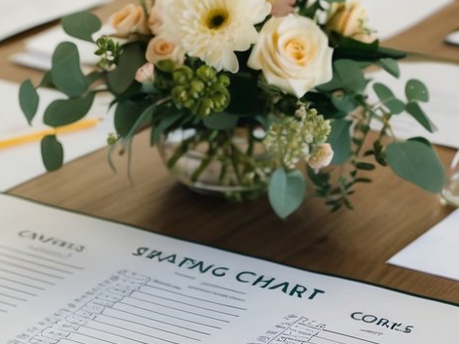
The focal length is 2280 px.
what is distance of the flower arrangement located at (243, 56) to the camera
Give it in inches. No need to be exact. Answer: 86 in.
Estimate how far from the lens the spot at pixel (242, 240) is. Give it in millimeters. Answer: 2243 mm.
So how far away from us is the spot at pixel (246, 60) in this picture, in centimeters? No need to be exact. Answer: 218 cm.
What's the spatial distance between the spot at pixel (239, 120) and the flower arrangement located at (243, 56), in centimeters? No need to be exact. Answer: 7 cm.
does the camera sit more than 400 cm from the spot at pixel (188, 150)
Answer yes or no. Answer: No.
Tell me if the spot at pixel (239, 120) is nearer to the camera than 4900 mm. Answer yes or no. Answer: Yes.
